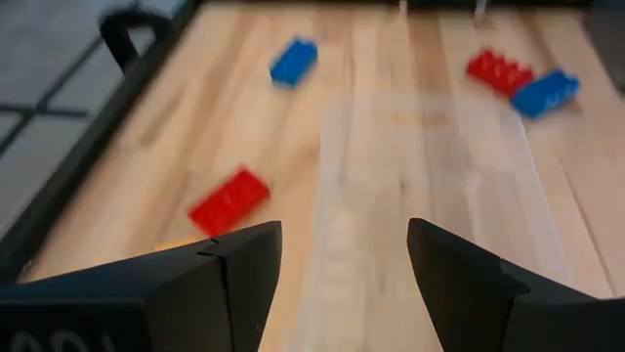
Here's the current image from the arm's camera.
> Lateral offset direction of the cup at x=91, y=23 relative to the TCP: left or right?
Cup not found.
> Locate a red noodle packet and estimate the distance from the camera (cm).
Not in this picture.
